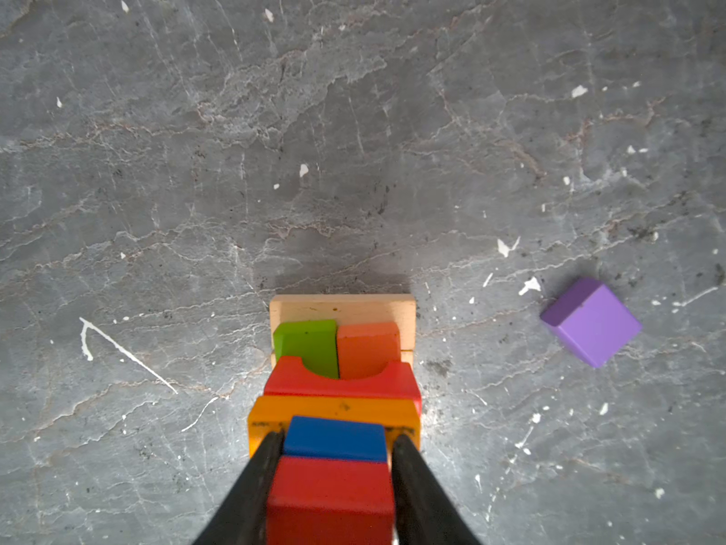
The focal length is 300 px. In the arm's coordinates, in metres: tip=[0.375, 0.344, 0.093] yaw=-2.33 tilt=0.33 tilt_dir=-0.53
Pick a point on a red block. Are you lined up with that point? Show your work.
Red block: at (328, 500)
Spot straight below the gripper: (335, 446)
Error right in the image ≈ 0.001 m
Error up in the image ≈ 0.004 m
Image right, in the arm's axes = (cos(yaw), sin(yaw)) = (cos(-2.33), sin(-2.33)) = (-0.688, -0.725)
Image up, in the arm's axes = (-sin(yaw), cos(yaw)) = (0.725, -0.688)
Move = error right · image right + error up · image up = 0.001 · (-0.688, -0.725) + 0.004 · (0.725, -0.688) = (0.002, -0.003) m
Target = tip + move = (0.375, 0.344) + (0.002, -0.003) = (0.377, 0.341) m
Length of the move = √(0.002² + (-0.003)²) = 0.004 m
Lined up (within 0.02 m)? 0.004 < 0.02, so yes
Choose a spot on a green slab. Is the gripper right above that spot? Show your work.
Green slab: at (307, 344)
Spot straight below the gripper: (335, 446)
Error right in the image ≈ -0.017 m
Error up in the image ≈ 0.012 m
Image right, in the arm's axes = (cos(yaw), sin(yaw)) = (cos(-2.33), sin(-2.33)) = (-0.688, -0.725)
Image up, in the arm's axes = (-sin(yaw), cos(yaw)) = (0.725, -0.688)
Move = error right · image right + error up · image up = -0.017 · (-0.688, -0.725) + 0.012 · (0.725, -0.688) = (0.020, 0.004) m
Target = tip + move = (0.375, 0.344) + (0.020, 0.004) = (0.395, 0.348) m
Length of the move = √(0.020² + 0.004²) = 0.02040 m
Lined up (within 0.02 m)? 0.02040 ≥ 0.02, so no
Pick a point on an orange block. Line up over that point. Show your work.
Orange block: at (335, 408)
Spot straight below the gripper: (335, 446)
Error right in the image ≈ -0.001 m
Error up in the image ≈ 0.005 m
Image right, in the arm's axes = (cos(yaw), sin(yaw)) = (cos(-2.33), sin(-2.33)) = (-0.688, -0.725)
Image up, in the arm's axes = (-sin(yaw), cos(yaw)) = (0.725, -0.688)
Move = error right · image right + error up · image up = -0.001 · (-0.688, -0.725) + 0.005 · (0.725, -0.688) = (0.004, -0.003) m
Target = tip + move = (0.375, 0.344) + (0.004, -0.003) = (0.379, 0.341) m
Length of the move = √(0.004² + (-0.003)²) = 0.005 m
Already lined up (within 0.02 m)? 0.005 < 0.02, so yes
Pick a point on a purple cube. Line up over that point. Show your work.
Purple cube: at (593, 323)
Spot straight below the gripper: (335, 446)
Error right in the image ≈ 0.121 m
Error up in the image ≈ 0.019 m
Image right, in the arm's axes = (cos(yaw), sin(yaw)) = (cos(-2.33), sin(-2.33)) = (-0.688, -0.725)
Image up, in the arm's axes = (-sin(yaw), cos(yaw)) = (0.725, -0.688)
Move = error right · image right + error up · image up = 0.121 · (-0.688, -0.725) + 0.019 · (0.725, -0.688) = (-0.069, -0.101) m
Target = tip + move = (0.375, 0.344) + (-0.069, -0.101) = (0.306, 0.243) m
Length of the move = √((-0.069)² + (-0.101)²) = 0.122 m
Already lined up (within 0.02 m)? 0.122 ≥ 0.02, so no
